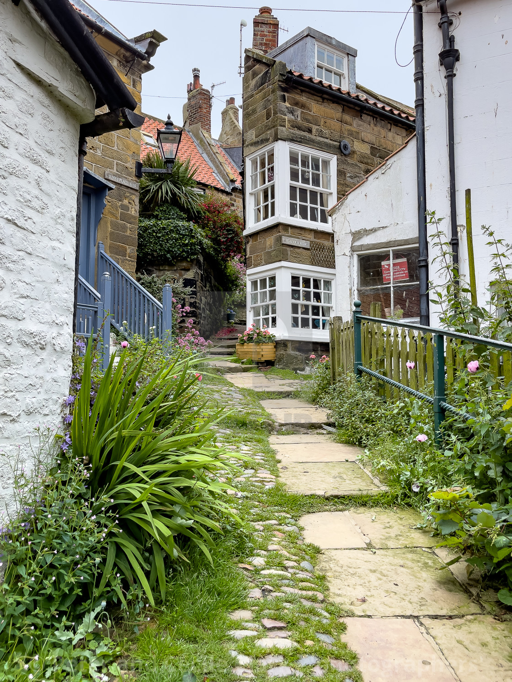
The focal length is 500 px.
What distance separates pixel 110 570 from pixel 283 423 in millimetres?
3374

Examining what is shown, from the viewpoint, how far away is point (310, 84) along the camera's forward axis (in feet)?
34.7

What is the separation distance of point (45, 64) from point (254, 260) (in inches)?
343

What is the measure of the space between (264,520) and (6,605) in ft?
4.92

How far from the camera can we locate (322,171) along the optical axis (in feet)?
36.8

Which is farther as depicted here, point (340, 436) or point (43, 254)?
point (340, 436)

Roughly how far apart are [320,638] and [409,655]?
1.09 feet

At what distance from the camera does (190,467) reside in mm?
2400

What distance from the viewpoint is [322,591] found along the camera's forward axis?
2256mm

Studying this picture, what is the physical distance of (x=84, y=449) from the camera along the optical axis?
8.00 ft

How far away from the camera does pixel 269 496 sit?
328 centimetres

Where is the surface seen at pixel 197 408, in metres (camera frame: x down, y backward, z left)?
(0.57, -4.21, 0.50)

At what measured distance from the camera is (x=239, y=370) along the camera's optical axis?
1016 centimetres

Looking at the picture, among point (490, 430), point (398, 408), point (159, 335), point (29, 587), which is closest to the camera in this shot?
point (29, 587)

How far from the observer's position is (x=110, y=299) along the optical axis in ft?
22.4

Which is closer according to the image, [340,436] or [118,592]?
[118,592]

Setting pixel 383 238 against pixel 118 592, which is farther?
pixel 383 238

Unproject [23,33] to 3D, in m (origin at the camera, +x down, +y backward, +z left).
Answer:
(-1.45, -2.34, 1.10)

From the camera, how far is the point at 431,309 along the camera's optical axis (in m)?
7.04

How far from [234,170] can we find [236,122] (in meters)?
5.44

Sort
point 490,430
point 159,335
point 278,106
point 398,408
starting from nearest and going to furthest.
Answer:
point 490,430, point 398,408, point 159,335, point 278,106

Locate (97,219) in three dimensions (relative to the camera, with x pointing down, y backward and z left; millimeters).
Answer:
(-1782, -7273, 2321)

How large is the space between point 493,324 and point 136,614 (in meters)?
2.66
